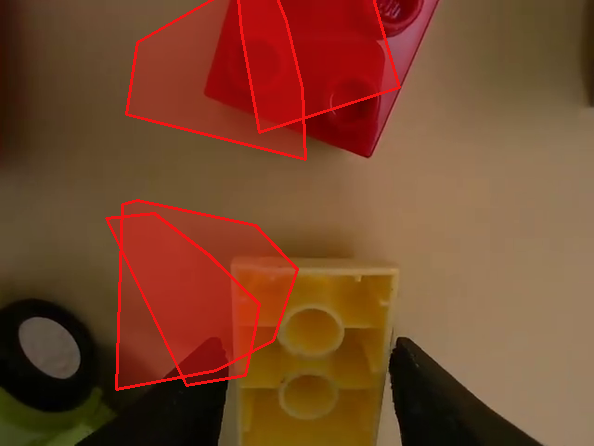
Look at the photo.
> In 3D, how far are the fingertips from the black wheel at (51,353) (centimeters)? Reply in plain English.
The separation between the fingertips and the black wheel at (51,353) measures 6.0 cm.
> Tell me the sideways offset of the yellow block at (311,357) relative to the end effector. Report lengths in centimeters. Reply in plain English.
The sideways correction needed to align the end effector with the yellow block at (311,357) is 0.1 cm right.
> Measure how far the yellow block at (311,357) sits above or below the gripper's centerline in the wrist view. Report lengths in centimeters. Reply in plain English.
In the end effector frame, the vertical misalignment between the approach axis and the yellow block at (311,357) is 0.9 cm up.
